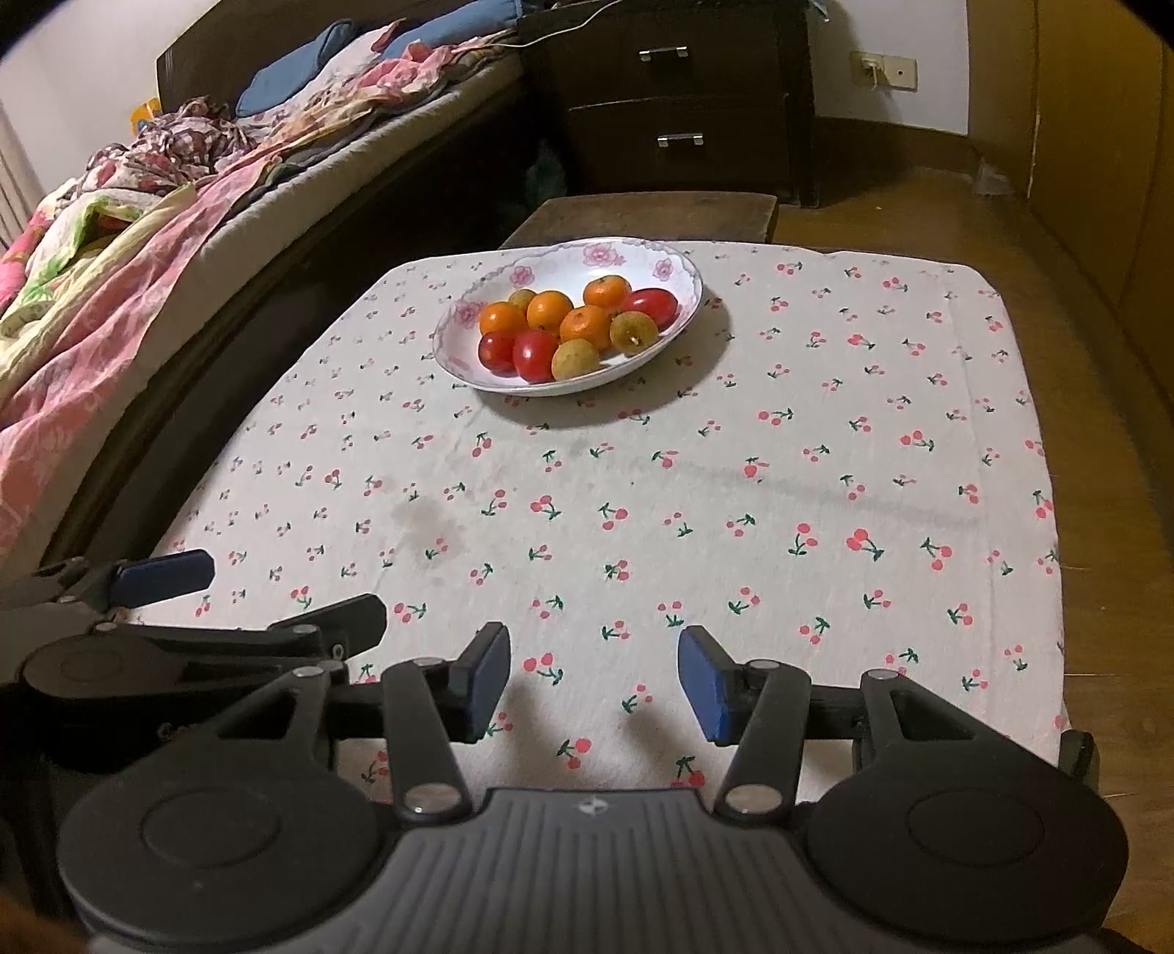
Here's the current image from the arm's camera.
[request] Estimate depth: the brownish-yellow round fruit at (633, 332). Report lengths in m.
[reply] approx. 0.321 metres
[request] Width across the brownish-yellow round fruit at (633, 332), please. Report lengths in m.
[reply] approx. 0.028 metres
